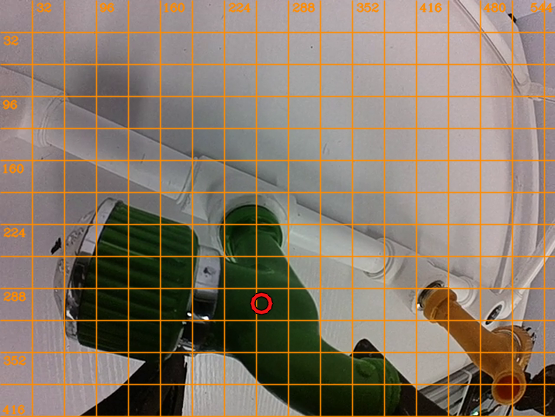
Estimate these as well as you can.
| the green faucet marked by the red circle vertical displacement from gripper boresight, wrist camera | 3 centimetres up |
